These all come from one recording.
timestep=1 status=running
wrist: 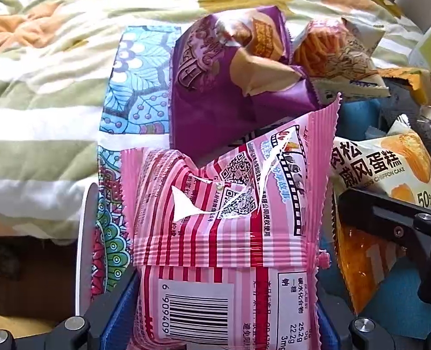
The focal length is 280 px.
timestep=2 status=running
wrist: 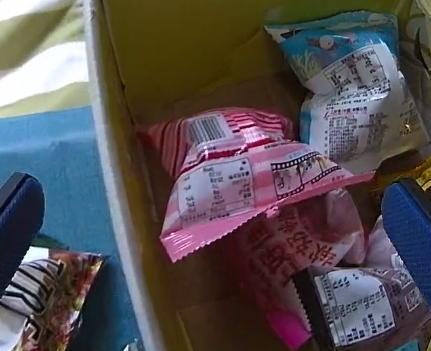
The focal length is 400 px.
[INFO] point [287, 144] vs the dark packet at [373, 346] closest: The dark packet at [373, 346].
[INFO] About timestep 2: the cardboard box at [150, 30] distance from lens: 0.217m.
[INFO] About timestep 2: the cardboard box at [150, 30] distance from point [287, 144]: 0.100m.
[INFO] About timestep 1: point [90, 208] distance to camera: 0.143m.
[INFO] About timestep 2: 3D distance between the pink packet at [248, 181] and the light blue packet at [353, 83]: 0.101m.
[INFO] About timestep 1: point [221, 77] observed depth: 0.161m.
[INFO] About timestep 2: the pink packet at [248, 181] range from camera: 0.203m.
